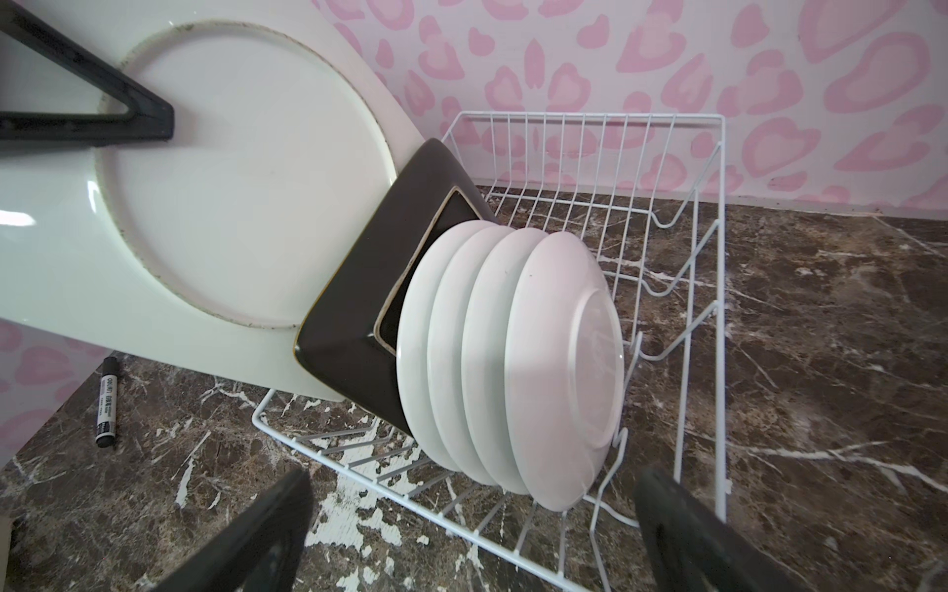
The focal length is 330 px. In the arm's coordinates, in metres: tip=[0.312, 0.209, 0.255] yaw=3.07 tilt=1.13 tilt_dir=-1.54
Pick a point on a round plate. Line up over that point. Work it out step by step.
Round plate: pixel (492, 294)
Where the gripper would land: (524, 539)
Offset right in the picture ≈ 0.002 m
Offset up in the picture ≈ 0.113 m
Picture right, in the arm's axes = (cos(yaw), sin(yaw)) = (cos(3.07), sin(3.07)) = (-0.997, 0.072)
Picture up, in the arm's axes = (-sin(yaw), cos(yaw)) = (-0.072, -0.997)
Move = offset right * picture right + offset up * picture up = 0.002 * (-0.997, 0.072) + 0.113 * (-0.072, -0.997) = (-0.010, -0.113) m
New position = tip + move = (0.312, 0.209) + (-0.010, -0.113) = (0.302, 0.096) m
Distance to move = sqrt((-0.010)^2 + (-0.113)^2) = 0.113 m
Already lined up (within 0.02 m)? 0.113 >= 0.02, so no
